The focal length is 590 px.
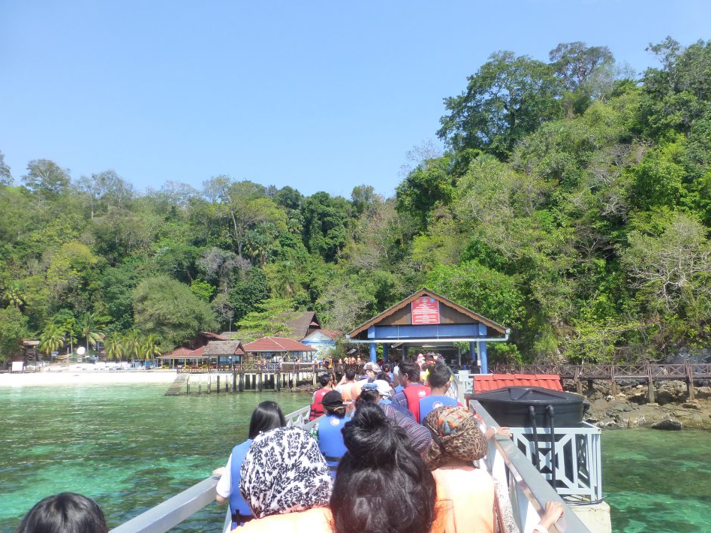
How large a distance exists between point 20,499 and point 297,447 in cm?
1354

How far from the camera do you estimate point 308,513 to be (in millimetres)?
2152

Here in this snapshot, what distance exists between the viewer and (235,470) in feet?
11.0

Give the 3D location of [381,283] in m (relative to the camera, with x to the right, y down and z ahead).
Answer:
(1.83, 1.18, 41.02)

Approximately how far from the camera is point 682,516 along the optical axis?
1086 centimetres

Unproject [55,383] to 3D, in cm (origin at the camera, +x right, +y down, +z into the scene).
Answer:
(-2727, 1070, 5374)

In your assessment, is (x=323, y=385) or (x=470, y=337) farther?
(x=470, y=337)

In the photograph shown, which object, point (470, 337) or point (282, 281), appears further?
point (282, 281)

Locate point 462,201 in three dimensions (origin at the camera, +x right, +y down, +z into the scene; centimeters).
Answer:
(684, -416, 3790)

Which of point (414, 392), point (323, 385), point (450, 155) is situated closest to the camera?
point (414, 392)

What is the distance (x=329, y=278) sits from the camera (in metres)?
67.1

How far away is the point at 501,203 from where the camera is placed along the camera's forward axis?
116ft

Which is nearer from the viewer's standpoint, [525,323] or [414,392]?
[414,392]

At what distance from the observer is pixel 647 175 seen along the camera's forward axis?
29858mm

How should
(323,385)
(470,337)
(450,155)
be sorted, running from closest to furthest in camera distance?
(323,385) → (470,337) → (450,155)

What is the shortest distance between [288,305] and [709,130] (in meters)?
42.1

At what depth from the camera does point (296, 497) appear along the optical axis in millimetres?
2720

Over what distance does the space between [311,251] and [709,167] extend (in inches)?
2041

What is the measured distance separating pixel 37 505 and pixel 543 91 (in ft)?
163

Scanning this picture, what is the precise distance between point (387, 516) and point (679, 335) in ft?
95.4

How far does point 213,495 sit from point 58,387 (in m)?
52.8

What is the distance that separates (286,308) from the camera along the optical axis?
62.0 m

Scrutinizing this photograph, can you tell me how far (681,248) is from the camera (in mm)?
26434
